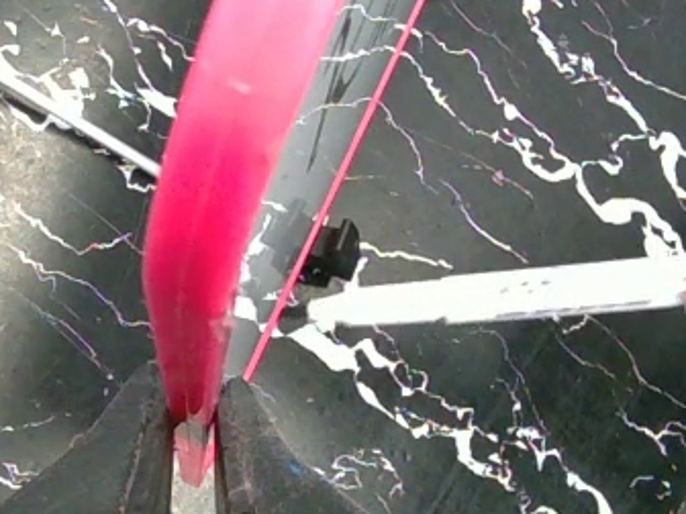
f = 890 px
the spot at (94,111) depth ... 319 millimeters.
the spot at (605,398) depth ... 409 millimeters.
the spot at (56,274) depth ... 303 millimeters.
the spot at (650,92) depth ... 451 millimeters.
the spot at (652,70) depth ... 454 millimeters.
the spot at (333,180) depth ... 349 millimeters.
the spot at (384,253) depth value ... 368 millimeters.
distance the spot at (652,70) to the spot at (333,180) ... 194 millimeters.
